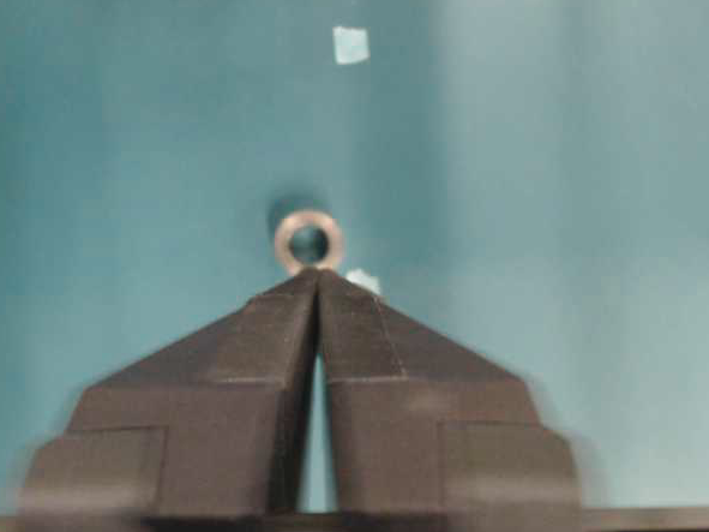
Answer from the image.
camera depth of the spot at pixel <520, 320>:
28.8 cm.
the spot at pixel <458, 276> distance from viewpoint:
28.7 cm.
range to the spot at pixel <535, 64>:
28.4 cm.
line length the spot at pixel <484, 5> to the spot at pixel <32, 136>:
17.6 cm.
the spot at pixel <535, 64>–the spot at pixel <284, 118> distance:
9.5 cm.
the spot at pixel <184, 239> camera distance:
28.4 cm.
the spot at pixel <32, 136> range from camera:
28.4 cm.
